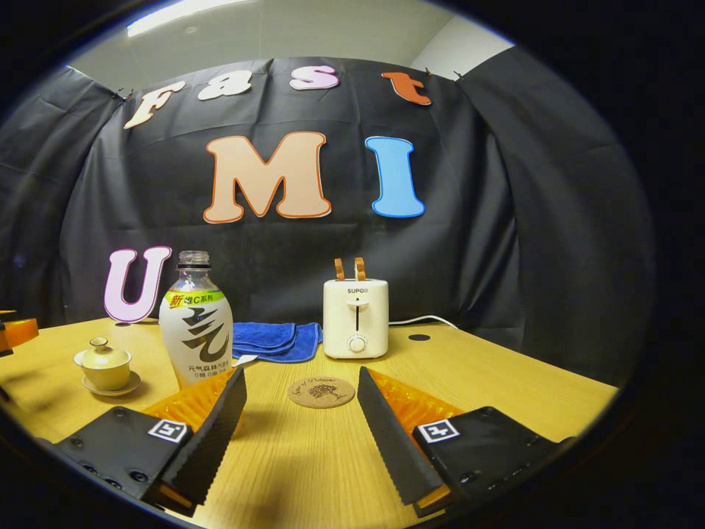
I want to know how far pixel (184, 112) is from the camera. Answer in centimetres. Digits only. 59.9
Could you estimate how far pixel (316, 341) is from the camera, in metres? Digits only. 0.536
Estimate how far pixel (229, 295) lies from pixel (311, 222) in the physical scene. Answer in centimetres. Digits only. 38.8
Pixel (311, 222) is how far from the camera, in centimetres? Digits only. 72.6
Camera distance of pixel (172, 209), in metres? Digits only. 0.630
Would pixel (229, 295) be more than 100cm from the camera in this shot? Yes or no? no
